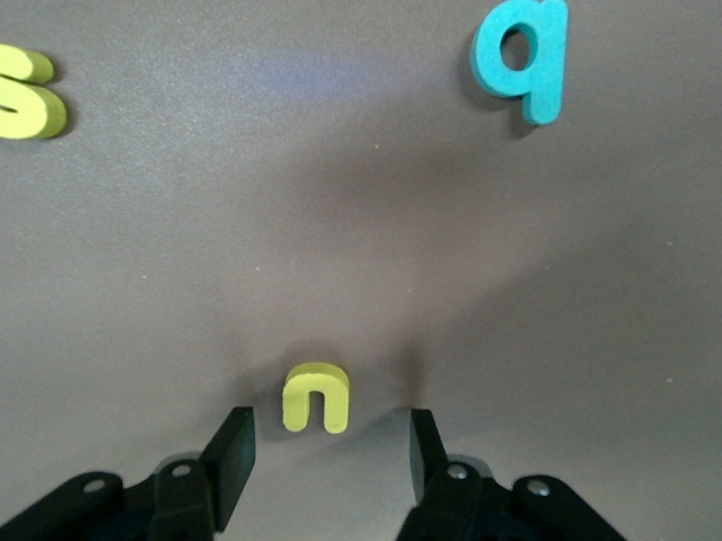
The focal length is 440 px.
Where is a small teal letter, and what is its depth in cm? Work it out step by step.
Pixel: (543, 21)
Endpoints: (470, 56), (563, 63)
Size in the image = sqrt((563 - 470)^2 + (63 - 56)^2) = 93 px
Real size ≈ 2.5 cm
Depth = focal length * real size / size in the image = 440 * 2.5 / 93 = 11.8 cm
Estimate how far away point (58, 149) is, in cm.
13.3
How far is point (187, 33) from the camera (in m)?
0.12
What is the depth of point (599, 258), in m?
0.14
